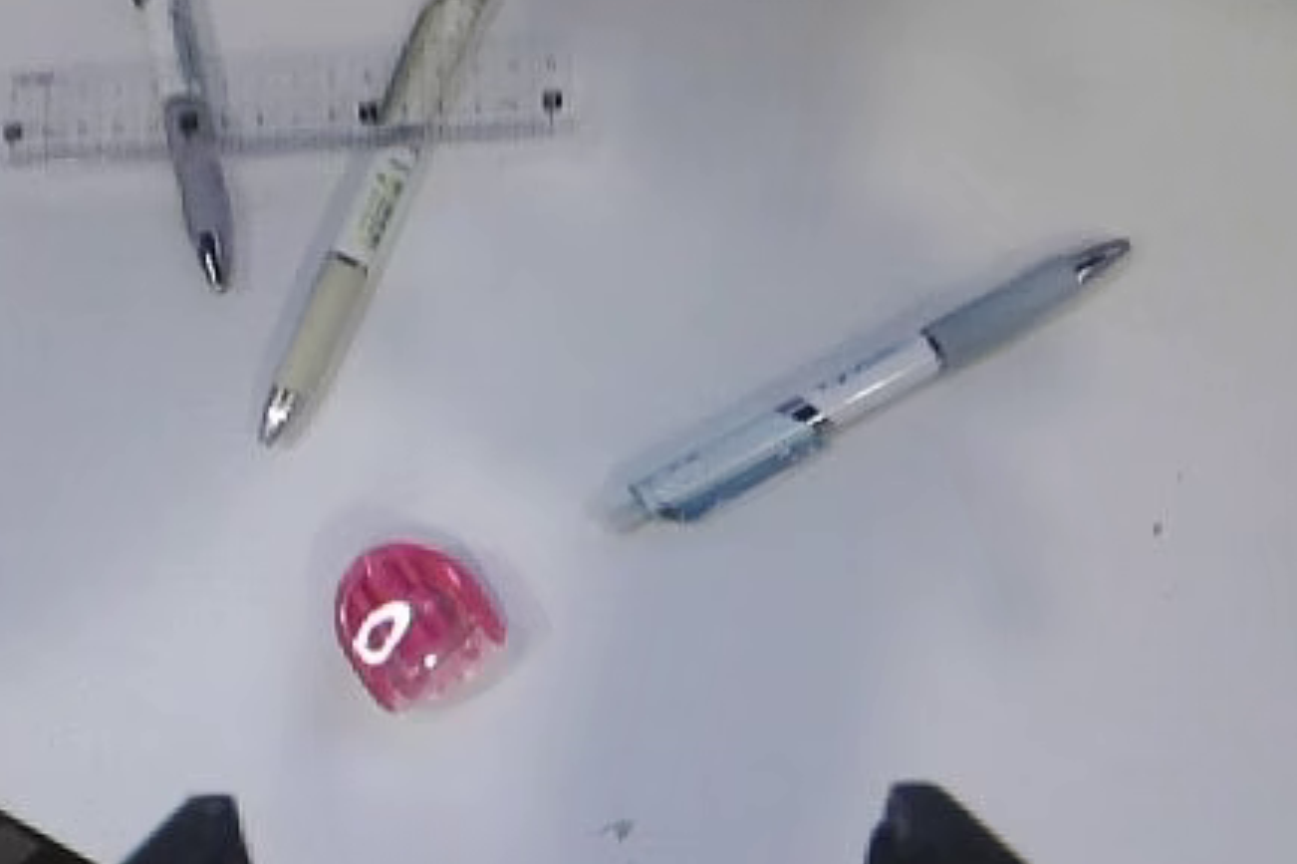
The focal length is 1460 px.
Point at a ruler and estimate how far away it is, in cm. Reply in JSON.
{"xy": [288, 100], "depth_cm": 40.4}
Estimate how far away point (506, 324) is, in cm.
39.3
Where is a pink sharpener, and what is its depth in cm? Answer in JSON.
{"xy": [419, 623], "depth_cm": 36.8}
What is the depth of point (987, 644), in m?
0.365
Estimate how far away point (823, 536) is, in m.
0.374
